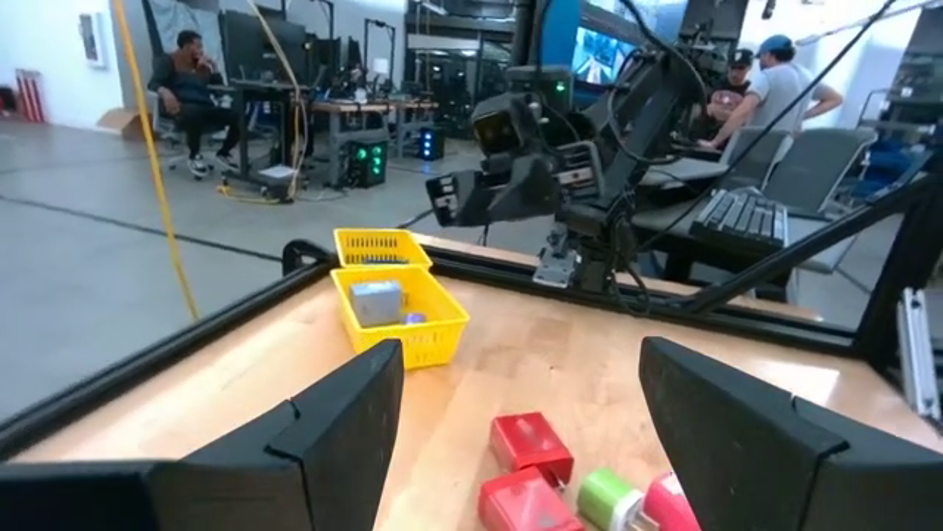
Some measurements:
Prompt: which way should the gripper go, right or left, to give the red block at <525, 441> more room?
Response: left

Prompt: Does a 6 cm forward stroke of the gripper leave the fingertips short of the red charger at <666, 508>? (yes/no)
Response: yes

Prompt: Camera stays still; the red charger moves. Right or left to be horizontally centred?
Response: left

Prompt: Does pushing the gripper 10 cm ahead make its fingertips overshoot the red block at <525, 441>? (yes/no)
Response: no

